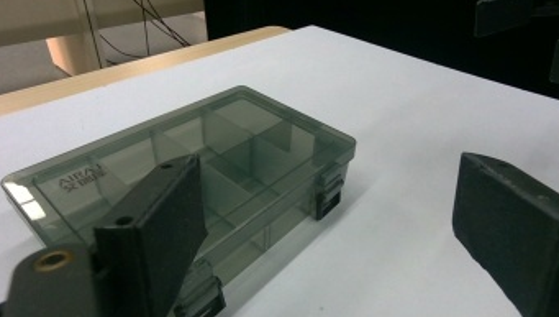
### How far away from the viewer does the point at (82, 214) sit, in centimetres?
~21.1 centimetres

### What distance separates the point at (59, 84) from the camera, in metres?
~0.472 metres

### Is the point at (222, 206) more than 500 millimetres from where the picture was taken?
no

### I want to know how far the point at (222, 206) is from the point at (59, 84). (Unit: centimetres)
~34.8 centimetres

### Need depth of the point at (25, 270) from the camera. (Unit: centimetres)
~6.2 centimetres

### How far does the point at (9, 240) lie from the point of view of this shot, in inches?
~9.7 inches

